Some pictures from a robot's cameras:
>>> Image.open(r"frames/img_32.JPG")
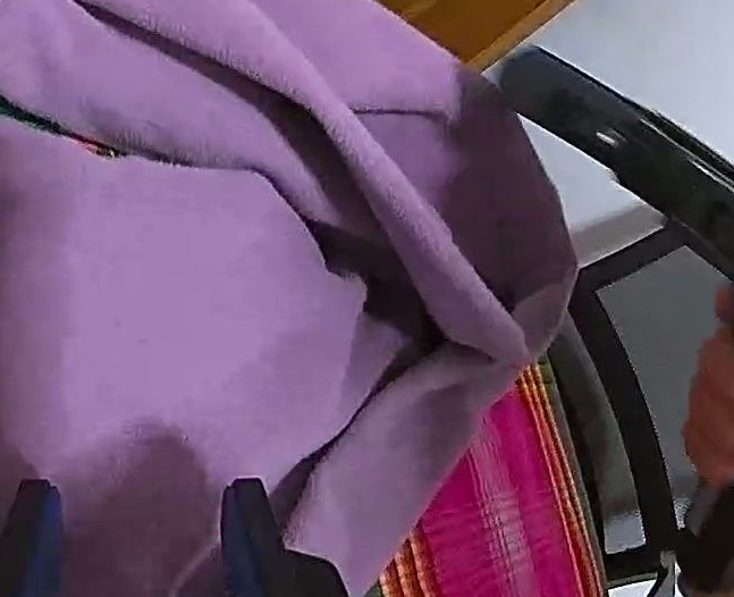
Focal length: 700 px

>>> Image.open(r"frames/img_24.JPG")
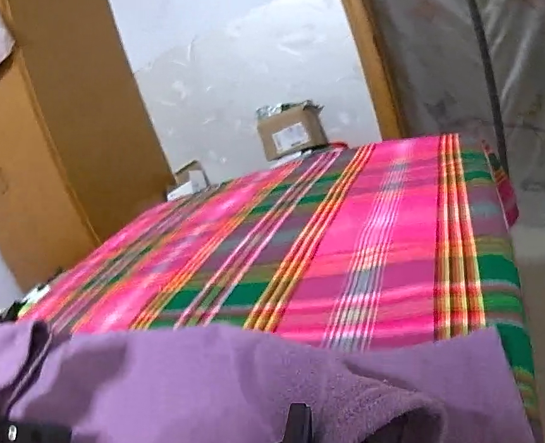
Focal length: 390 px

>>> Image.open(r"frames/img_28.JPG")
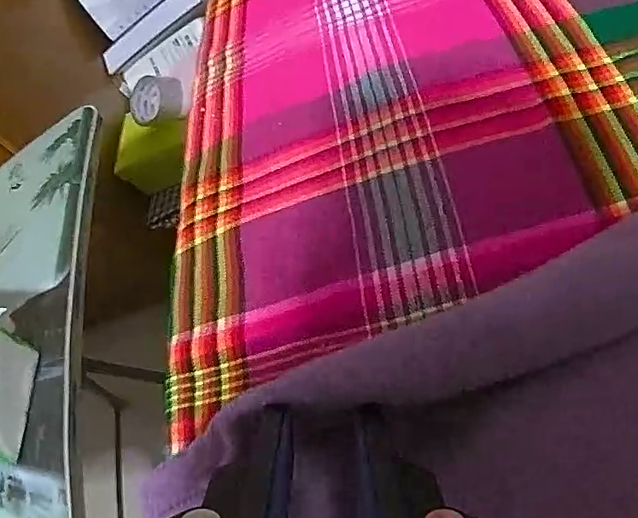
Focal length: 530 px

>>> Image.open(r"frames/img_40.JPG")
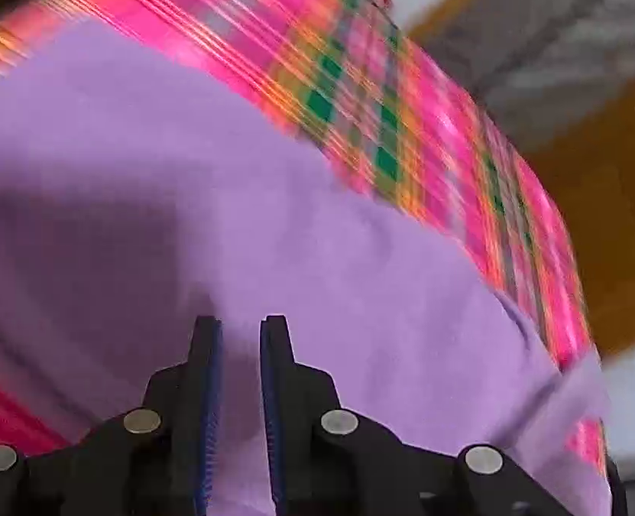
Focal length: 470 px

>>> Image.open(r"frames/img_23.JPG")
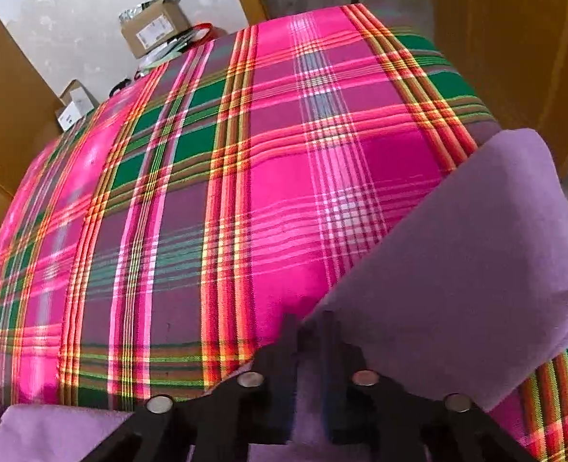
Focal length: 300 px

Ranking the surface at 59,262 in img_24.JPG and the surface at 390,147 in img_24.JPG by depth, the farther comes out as the surface at 59,262 in img_24.JPG.
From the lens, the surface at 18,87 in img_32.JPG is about 15.7 centimeters away.
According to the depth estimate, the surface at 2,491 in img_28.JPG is 34.2 centimeters from the camera.
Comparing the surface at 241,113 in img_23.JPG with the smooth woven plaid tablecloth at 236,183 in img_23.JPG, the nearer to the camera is the smooth woven plaid tablecloth at 236,183 in img_23.JPG.
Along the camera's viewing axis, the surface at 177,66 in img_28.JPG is 89.6 centimeters out.
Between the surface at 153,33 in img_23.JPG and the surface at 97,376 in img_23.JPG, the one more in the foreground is the surface at 97,376 in img_23.JPG.
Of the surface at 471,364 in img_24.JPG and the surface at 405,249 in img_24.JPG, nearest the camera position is the surface at 471,364 in img_24.JPG.
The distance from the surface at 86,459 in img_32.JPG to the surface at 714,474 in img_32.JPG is 21.5 centimeters.
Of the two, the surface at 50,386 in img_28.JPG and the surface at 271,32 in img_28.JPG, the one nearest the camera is the surface at 271,32 in img_28.JPG.
